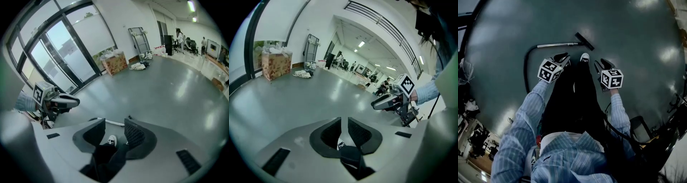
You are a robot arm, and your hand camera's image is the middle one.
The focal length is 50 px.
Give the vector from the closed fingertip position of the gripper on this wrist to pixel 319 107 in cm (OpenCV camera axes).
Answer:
(-38.4, 20.2, 66.6)

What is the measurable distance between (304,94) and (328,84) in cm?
77.2

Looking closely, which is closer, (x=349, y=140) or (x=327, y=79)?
(x=349, y=140)

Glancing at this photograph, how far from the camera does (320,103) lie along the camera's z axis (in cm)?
85.1

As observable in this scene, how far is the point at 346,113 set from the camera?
90.0 cm

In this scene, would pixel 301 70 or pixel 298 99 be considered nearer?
pixel 298 99

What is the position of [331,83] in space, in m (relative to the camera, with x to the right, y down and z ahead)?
(-0.377, -0.230, 1.603)

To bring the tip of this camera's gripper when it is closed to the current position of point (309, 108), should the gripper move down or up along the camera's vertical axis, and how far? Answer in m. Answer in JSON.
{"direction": "down", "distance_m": 0.194}

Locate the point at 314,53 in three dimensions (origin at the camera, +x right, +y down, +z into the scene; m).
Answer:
(-1.183, -1.528, 1.766)

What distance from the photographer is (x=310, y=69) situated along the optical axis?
1.755 metres

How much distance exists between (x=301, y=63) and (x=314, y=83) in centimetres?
114.9

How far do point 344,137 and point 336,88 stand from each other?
3.887 feet

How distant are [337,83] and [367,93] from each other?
1.458 meters

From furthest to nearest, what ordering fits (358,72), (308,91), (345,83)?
(358,72), (345,83), (308,91)

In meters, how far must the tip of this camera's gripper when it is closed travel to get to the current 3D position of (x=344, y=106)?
0.945

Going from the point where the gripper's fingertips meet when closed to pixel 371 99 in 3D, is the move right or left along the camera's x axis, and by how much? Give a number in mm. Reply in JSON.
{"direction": "right", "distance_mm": 1063}

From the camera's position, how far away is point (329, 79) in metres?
1.779

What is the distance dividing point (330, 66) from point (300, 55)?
8.220 feet

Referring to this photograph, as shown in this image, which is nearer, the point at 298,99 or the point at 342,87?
the point at 298,99

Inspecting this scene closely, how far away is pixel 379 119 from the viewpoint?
1.131 m

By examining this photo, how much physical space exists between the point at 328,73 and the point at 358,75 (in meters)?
1.386

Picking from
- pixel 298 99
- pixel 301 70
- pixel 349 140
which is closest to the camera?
pixel 349 140

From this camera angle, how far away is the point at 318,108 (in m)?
0.752

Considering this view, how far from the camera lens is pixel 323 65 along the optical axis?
286.9cm

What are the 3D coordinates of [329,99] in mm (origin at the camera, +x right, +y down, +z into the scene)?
(-275, 173, 1015)

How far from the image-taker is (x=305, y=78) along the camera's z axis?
1.188 m

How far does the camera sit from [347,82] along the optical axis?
7.655 feet
